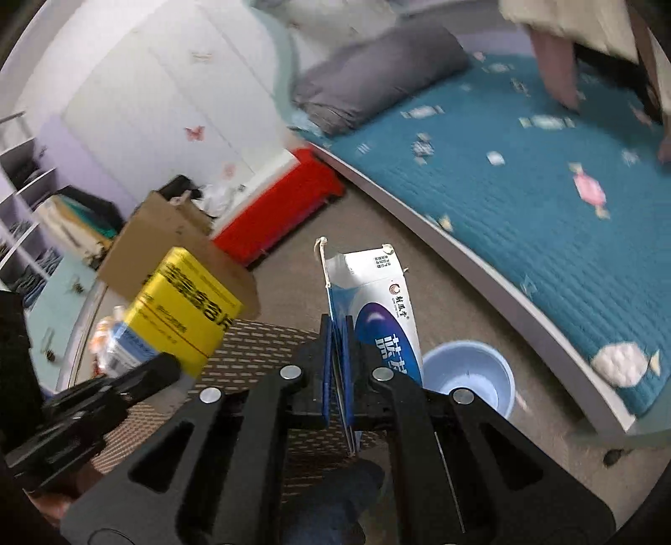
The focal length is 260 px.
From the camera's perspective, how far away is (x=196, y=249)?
1145 mm

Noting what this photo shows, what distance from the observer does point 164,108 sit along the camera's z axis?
1.122 m

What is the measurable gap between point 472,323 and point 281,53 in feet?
5.679

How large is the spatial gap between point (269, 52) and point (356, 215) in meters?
1.174

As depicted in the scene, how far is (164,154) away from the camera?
1.279 m

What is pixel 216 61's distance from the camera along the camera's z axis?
108.6cm

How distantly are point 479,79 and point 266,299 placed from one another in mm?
1547

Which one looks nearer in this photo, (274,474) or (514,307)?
(274,474)

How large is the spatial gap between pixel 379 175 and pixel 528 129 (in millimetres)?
480

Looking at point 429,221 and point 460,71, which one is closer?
point 429,221

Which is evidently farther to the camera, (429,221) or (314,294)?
(314,294)

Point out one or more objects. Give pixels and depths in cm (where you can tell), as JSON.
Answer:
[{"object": "pale blue bin", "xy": [470, 373], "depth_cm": 60.0}, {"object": "bed", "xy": [524, 197], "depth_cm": 40.8}, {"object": "flattened blue-and-white carton", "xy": [378, 302]}]

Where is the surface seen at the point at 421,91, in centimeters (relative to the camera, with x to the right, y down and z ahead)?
(38.5, -76.9, 96.3)

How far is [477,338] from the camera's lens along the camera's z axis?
69.7 cm

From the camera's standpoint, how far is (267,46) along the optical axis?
3.738 feet

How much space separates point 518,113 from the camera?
0.559 meters

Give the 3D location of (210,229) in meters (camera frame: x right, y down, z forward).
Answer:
(-0.752, -0.174, 1.400)

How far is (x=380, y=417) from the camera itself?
0.064m
